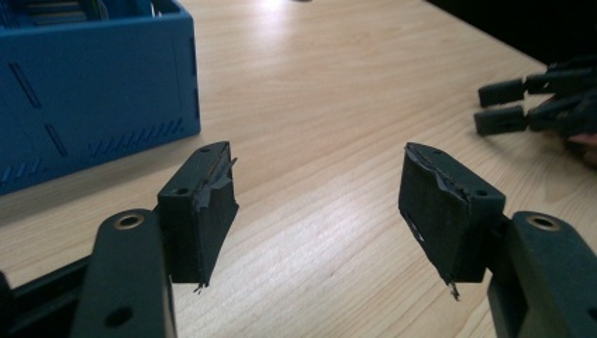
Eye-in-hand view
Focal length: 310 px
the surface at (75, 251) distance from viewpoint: 160 mm.
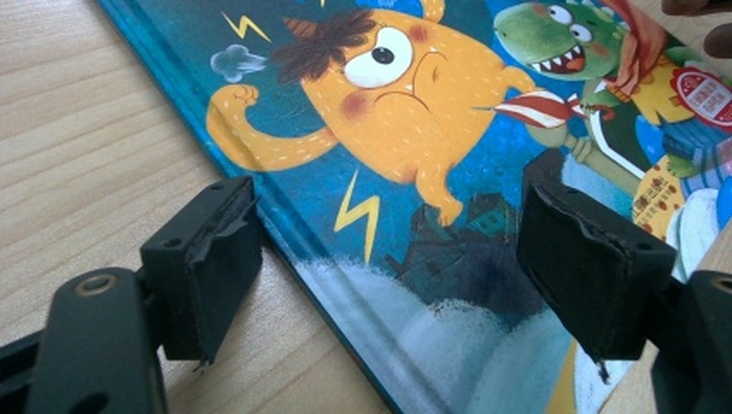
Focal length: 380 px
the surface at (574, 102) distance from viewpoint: 153 mm.
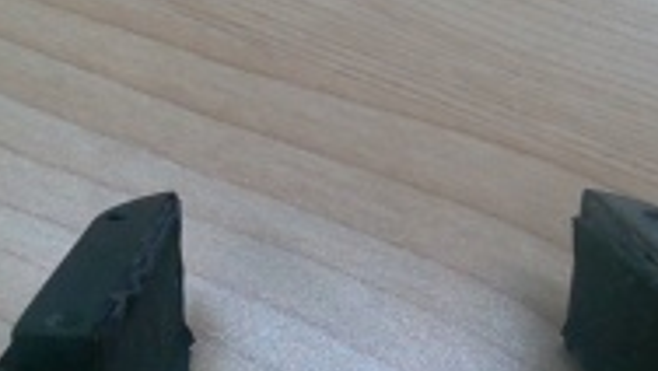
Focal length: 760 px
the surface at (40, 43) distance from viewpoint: 137 mm.
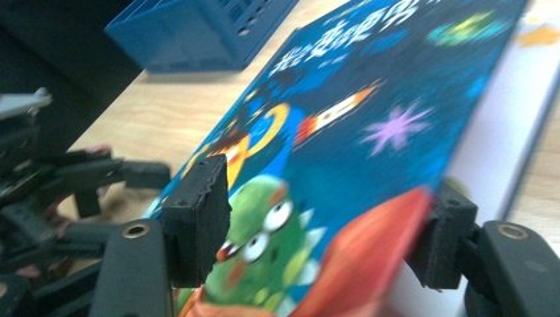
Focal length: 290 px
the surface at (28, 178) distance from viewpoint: 199 mm.
